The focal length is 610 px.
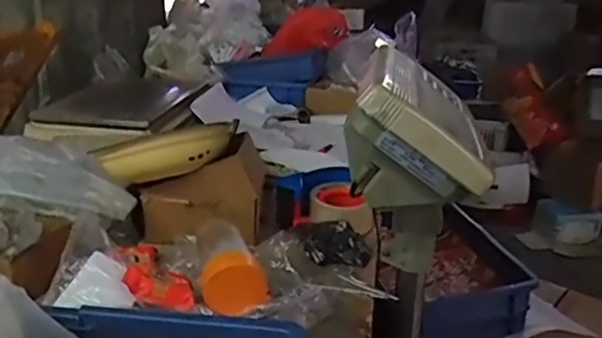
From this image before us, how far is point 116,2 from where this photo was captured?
1754mm

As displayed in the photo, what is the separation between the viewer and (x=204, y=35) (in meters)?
1.823

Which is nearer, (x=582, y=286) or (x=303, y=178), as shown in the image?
(x=303, y=178)

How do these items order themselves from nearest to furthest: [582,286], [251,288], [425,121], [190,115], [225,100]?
[425,121], [251,288], [190,115], [225,100], [582,286]

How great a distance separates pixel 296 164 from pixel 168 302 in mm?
563

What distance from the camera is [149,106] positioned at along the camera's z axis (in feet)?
5.545

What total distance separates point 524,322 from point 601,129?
60.18 inches

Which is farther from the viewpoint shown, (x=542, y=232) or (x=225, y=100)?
(x=542, y=232)

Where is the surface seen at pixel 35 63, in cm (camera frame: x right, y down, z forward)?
(-63.8, -25.3, 147.4)

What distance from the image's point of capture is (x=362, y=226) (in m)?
0.953

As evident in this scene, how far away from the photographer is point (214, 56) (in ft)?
5.979

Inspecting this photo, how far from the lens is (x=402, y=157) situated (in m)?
0.636

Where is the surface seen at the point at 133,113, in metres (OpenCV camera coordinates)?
(-0.453, -0.150, 1.654)

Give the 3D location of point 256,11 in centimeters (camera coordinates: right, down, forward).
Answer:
(-15.3, -54.6, 213.1)

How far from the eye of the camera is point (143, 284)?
0.683 metres

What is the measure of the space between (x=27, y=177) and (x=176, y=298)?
311 mm

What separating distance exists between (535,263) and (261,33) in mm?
1401

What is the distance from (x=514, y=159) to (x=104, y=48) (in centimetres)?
179.1

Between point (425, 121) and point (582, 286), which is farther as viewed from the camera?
point (582, 286)

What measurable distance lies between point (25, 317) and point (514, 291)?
0.945 meters

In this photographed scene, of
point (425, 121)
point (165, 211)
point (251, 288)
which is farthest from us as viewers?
point (165, 211)

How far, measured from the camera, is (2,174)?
83.6 cm

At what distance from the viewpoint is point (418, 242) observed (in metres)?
0.799
